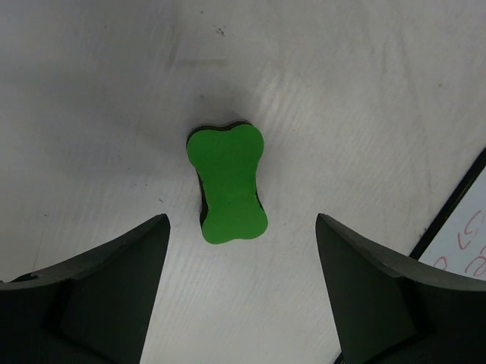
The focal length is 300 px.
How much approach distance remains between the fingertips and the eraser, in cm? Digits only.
2.6
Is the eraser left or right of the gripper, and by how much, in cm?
left by 0.2
